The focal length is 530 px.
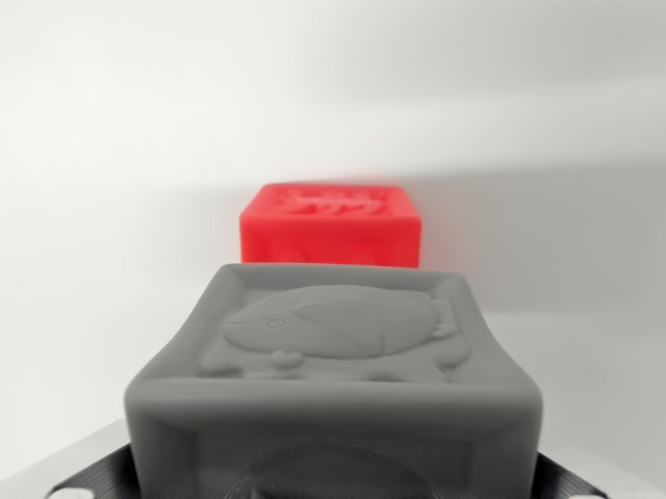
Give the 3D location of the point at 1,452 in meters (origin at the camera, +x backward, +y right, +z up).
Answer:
(-0.239, -0.153, -0.091)

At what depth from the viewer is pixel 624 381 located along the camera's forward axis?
0.747ft

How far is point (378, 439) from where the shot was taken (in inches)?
2.92

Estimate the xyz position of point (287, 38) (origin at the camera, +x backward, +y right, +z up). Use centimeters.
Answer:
(-18.9, -1.9, 7.6)

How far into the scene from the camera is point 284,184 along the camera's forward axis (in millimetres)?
203

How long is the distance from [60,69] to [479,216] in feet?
0.540

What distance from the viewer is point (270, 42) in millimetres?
189

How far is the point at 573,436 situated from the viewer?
236 mm

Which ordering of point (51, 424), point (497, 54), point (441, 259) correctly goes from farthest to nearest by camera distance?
point (51, 424) → point (441, 259) → point (497, 54)

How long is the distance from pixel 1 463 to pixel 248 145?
186 mm

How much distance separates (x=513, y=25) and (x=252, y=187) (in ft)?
0.365

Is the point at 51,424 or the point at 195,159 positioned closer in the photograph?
the point at 195,159

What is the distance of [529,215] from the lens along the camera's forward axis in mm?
207

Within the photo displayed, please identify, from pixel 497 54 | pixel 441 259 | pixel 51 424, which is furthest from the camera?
pixel 51 424

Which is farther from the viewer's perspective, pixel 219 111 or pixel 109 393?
pixel 109 393

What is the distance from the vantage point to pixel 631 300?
8.55 inches

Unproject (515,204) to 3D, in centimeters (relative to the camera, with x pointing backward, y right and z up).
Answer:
(-20.6, 6.8, 1.8)

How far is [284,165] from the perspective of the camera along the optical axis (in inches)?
7.95

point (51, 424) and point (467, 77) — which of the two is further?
point (51, 424)

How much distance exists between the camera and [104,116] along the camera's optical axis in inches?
7.74

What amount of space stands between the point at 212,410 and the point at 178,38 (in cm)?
15.7

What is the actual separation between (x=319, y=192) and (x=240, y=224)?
1.71 inches

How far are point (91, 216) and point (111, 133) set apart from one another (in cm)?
3.4
